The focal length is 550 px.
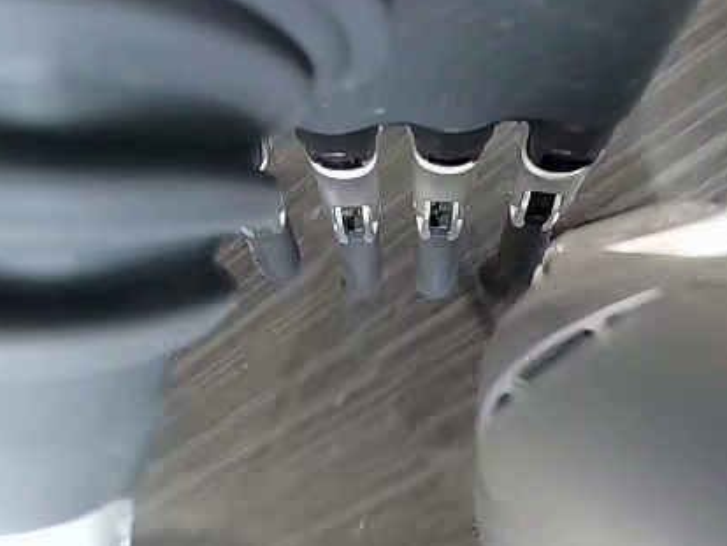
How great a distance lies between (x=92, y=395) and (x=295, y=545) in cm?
76.5

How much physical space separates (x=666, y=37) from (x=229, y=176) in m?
0.089

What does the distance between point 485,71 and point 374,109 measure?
2.5cm

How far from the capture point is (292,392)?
736 millimetres

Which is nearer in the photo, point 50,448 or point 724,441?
point 50,448

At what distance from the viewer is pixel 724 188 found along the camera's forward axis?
551 mm

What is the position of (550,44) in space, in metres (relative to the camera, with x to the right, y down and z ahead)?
(0.030, -0.036, 0.094)

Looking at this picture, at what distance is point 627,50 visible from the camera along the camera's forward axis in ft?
0.349

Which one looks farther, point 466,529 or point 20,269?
point 466,529

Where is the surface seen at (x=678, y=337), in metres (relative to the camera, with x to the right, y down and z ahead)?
(0.100, 0.021, 0.170)

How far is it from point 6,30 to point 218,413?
782 mm

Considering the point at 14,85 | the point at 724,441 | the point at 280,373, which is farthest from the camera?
the point at 280,373

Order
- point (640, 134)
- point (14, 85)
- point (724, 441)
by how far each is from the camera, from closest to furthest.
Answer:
point (14, 85) < point (724, 441) < point (640, 134)

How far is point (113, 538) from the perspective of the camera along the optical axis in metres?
0.106

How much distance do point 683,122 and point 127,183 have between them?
2.055ft

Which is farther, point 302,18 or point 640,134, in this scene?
point 640,134

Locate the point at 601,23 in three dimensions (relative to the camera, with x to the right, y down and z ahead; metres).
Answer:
(0.037, -0.038, 0.091)

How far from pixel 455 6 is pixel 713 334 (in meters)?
0.134

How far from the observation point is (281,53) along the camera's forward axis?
0.067 meters

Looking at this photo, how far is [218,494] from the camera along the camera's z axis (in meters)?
0.782

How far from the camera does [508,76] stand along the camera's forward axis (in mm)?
108

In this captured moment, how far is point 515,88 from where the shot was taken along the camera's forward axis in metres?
0.114

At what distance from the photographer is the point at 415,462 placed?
0.671 meters
